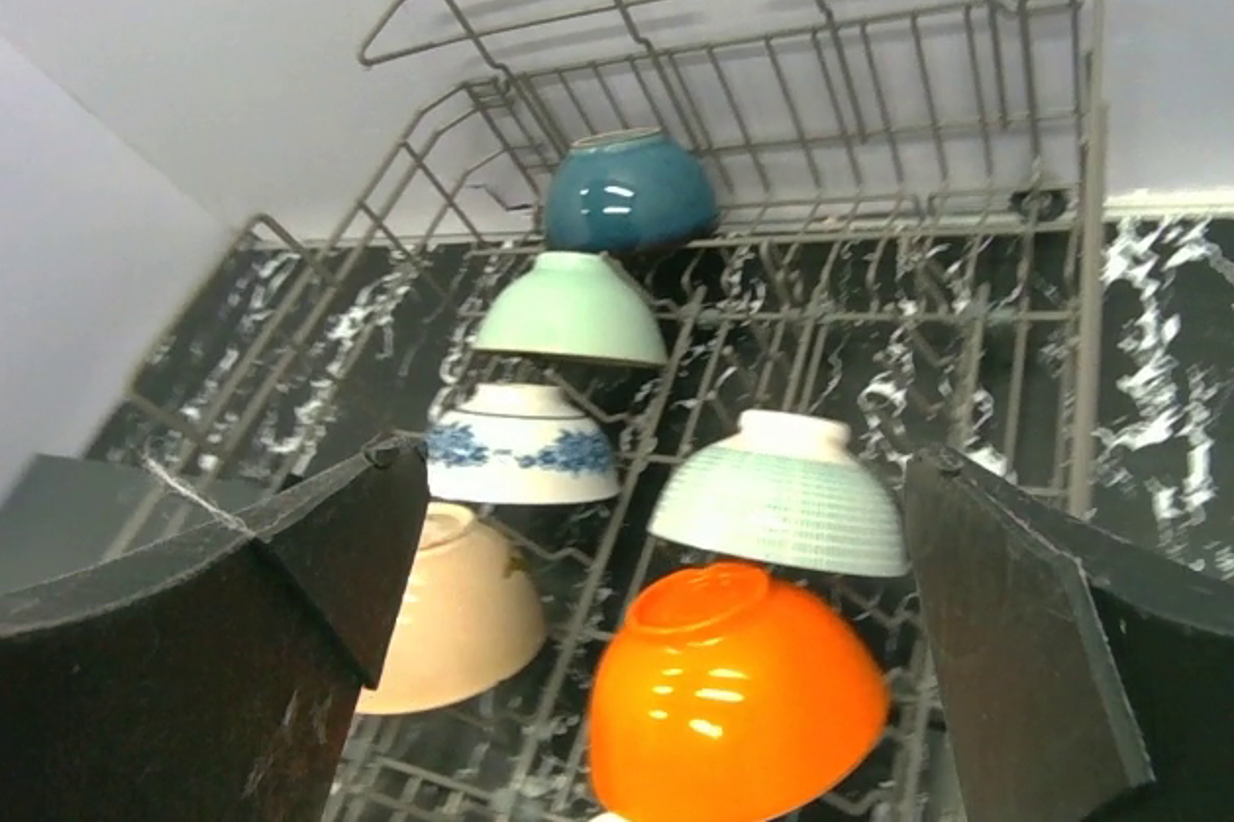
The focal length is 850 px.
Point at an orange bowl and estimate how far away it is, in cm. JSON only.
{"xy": [740, 689], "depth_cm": 28.4}
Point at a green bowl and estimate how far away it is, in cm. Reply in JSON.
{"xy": [565, 312], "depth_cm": 48.4}
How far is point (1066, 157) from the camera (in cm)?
51.7
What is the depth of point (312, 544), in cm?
10.5
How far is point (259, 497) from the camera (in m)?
0.597
